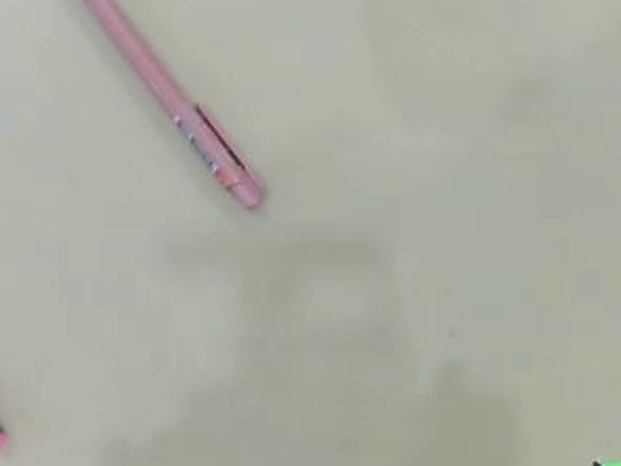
- I want to know how far the spot at column 584, row 223 is from the camera. Measure in centimetres.
- ~29.3 centimeters
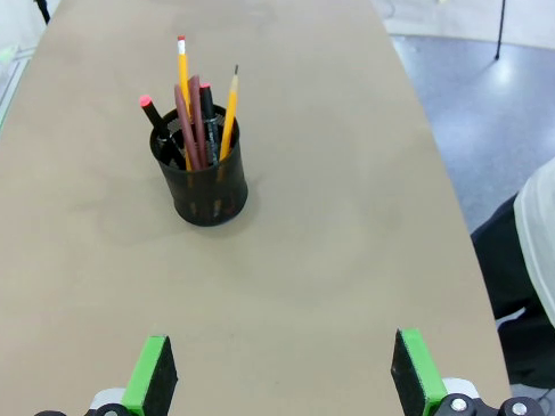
- I want to know how far the pens at column 198, row 113 is from the camera. Measure in centimetres.
- ~37.9 centimeters
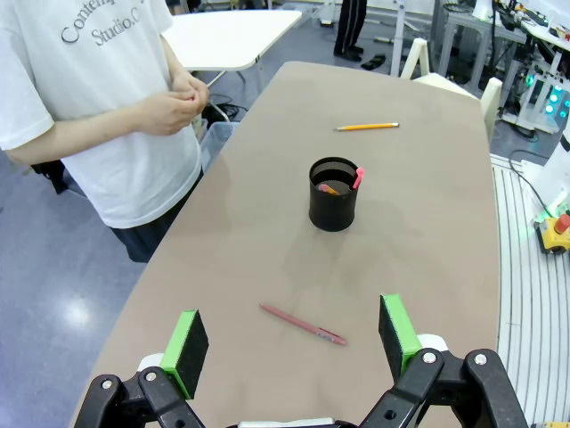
- I want to know how far the pink-ended pen at column 360, row 176 is from the camera. Measure in centimetres.
- ~47.5 centimeters
